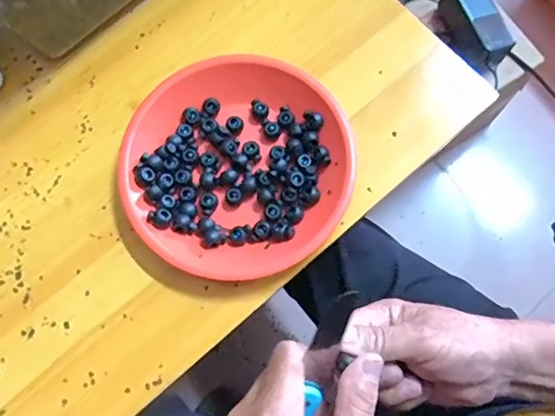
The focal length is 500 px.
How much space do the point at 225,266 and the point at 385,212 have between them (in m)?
0.579

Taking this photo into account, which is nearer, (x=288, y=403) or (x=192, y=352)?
(x=288, y=403)

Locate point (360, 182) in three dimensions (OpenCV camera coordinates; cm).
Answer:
(7.4, -2.3, 44.7)

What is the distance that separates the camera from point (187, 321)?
1.381 ft

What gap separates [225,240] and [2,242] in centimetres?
19.6

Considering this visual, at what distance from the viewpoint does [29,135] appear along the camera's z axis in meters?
0.476

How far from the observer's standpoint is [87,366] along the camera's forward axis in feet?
1.371

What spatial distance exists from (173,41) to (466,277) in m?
0.718

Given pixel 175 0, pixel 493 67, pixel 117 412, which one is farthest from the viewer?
pixel 493 67

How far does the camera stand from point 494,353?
319 millimetres

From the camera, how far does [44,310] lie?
433 mm

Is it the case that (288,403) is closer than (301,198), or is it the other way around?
(288,403)

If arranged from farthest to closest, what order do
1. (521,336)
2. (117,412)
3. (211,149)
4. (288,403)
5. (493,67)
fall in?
(493,67)
(211,149)
(117,412)
(521,336)
(288,403)

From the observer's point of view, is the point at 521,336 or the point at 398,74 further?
the point at 398,74

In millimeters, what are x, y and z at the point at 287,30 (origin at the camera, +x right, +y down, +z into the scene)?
(10, -172, 488)

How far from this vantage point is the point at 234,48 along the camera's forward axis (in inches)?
19.16

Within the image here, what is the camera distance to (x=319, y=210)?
42.2cm

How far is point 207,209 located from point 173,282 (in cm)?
6.8

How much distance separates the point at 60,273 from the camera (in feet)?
1.444

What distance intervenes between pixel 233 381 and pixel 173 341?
48.3cm

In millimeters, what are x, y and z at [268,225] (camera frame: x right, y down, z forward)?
(-7, 15, 422)

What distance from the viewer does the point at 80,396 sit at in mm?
412

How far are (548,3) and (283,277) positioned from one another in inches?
35.73
